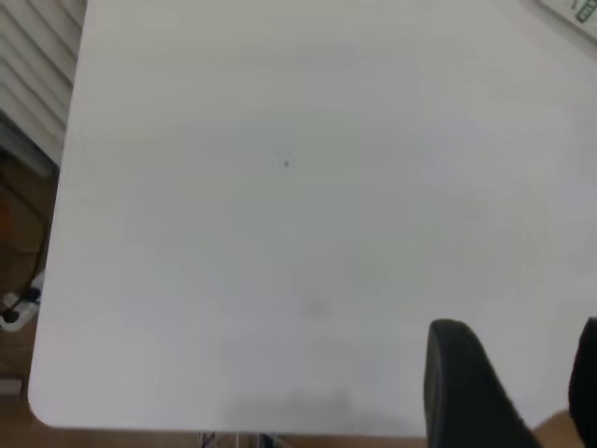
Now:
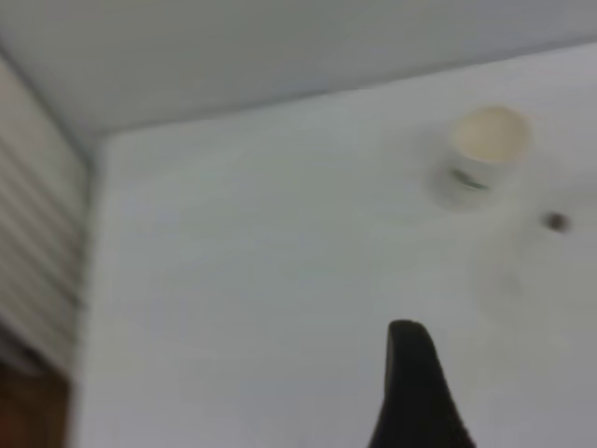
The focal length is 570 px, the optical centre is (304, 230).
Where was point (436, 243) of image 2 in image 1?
[532, 81]
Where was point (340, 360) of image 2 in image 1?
[374, 212]
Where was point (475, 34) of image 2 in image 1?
out of view
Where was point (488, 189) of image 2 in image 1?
out of view
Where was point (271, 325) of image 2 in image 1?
[295, 154]
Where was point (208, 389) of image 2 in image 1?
[205, 219]
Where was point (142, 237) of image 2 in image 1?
[146, 15]
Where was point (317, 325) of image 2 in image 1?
[353, 164]
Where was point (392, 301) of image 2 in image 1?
[456, 148]
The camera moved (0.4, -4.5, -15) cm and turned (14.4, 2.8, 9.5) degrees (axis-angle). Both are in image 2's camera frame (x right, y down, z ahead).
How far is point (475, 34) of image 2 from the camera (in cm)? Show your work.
In image 1: out of view, so can't triangulate
Estimated depth: about 79.4 cm
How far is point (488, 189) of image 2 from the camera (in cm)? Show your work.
In image 1: out of view, so can't triangulate
Estimated depth: about 67.4 cm
